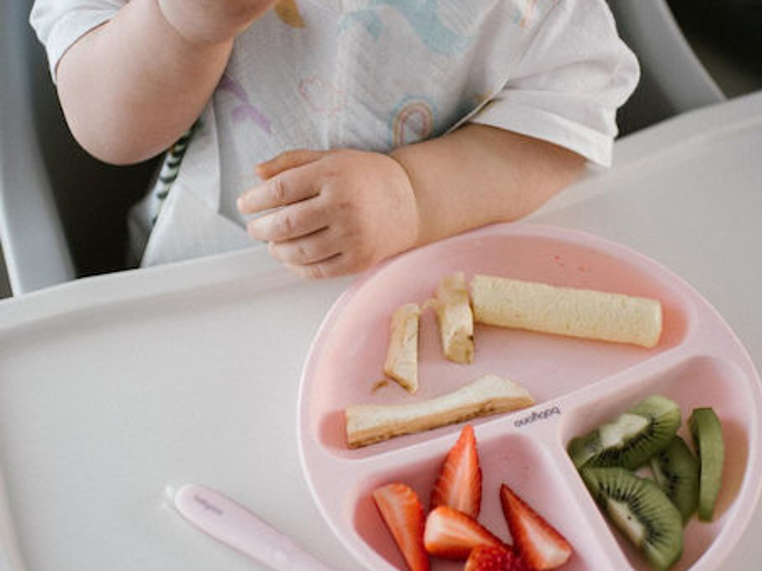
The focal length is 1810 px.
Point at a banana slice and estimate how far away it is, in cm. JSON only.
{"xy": [455, 318], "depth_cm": 77.7}
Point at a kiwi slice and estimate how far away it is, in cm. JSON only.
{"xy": [707, 457], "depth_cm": 74.4}
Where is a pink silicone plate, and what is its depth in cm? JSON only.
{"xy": [537, 427], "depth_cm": 75.3}
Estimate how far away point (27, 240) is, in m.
0.847
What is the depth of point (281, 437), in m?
0.744
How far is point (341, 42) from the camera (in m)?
0.827
